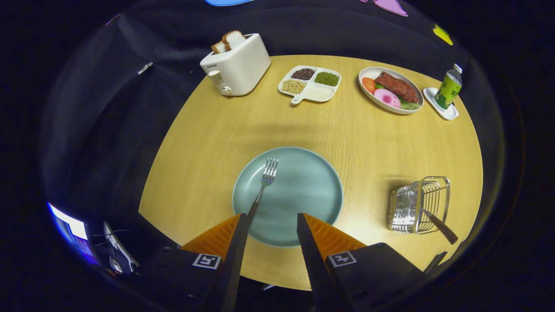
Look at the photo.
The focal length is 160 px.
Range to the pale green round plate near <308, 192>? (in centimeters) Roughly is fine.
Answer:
29
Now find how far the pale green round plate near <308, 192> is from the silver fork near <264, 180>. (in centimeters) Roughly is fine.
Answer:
9
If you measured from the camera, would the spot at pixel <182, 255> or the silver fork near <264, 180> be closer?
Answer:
spot at pixel <182, 255>
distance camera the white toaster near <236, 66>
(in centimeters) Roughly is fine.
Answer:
35
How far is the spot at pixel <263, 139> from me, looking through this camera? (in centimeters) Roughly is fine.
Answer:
37
